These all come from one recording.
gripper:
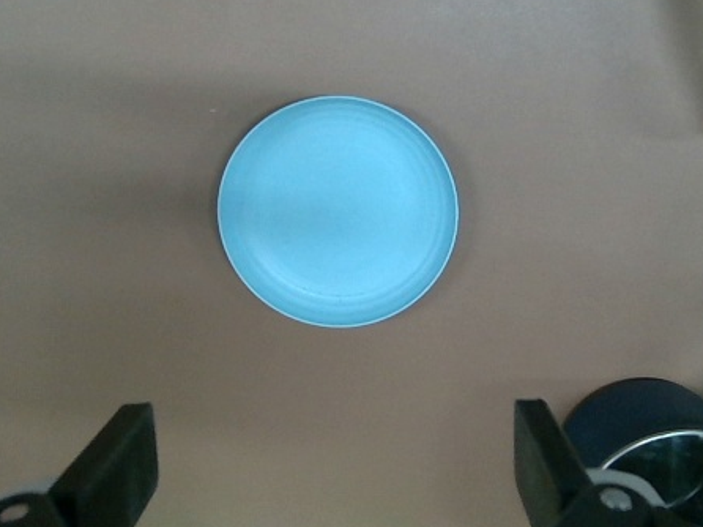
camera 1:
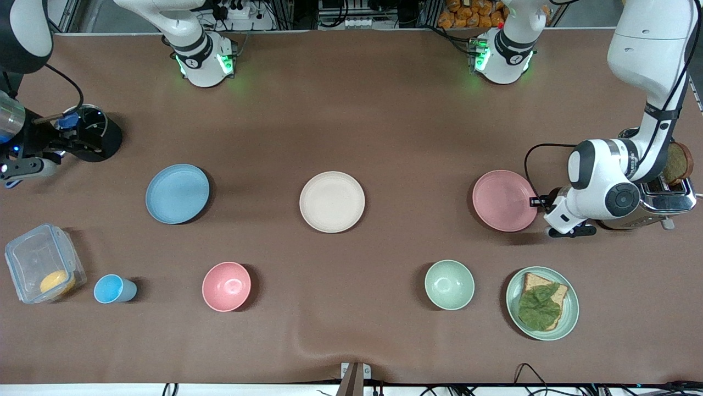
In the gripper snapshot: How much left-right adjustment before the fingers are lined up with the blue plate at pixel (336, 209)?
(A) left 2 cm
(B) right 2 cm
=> A
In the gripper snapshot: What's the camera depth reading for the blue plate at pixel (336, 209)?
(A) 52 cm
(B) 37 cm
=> A
